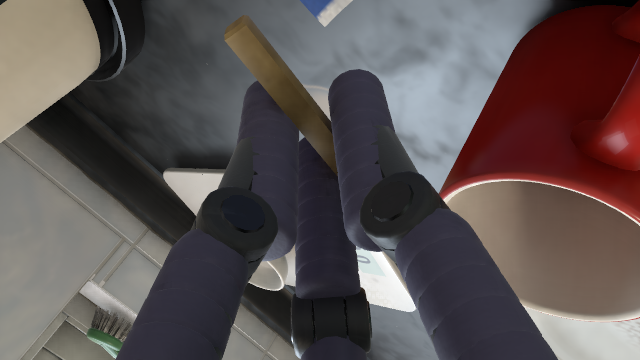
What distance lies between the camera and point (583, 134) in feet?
0.504

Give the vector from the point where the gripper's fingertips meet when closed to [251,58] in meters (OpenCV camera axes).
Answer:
(-0.014, -0.016, -0.019)

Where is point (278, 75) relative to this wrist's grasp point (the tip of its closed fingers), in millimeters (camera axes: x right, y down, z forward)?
(-8, -13, -17)

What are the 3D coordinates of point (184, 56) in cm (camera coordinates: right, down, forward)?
(-9.4, -8.5, 36.7)

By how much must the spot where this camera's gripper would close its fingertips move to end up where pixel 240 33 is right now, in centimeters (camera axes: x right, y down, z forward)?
(-1.5, -2.0, -2.2)

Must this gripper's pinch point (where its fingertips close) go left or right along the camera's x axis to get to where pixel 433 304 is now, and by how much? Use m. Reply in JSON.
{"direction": "right", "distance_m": 0.017}

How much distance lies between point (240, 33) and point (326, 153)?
0.112 ft

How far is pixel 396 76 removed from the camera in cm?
28.4

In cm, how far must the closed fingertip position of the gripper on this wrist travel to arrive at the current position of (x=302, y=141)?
1.1

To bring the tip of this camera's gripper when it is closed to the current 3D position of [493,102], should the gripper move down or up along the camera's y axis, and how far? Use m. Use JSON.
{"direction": "up", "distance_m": 0.019}

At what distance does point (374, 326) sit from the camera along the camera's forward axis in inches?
22.59

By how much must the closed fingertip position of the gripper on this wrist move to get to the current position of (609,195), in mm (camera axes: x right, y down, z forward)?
(81, 14, 17)

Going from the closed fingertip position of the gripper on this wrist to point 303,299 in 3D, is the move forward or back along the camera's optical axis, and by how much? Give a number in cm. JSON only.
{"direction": "back", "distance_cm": 1.8}

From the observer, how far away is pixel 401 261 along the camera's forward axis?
8.5cm

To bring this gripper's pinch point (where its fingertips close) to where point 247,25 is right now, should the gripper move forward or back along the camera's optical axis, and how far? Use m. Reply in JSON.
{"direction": "back", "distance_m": 0.023}

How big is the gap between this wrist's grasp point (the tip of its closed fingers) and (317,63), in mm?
186

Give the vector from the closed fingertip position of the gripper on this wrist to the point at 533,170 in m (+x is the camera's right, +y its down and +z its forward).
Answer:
(0.063, 0.007, 0.025)

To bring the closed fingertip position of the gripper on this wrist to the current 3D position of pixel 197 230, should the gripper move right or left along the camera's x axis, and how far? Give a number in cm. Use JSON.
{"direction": "left", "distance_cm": 2.0}
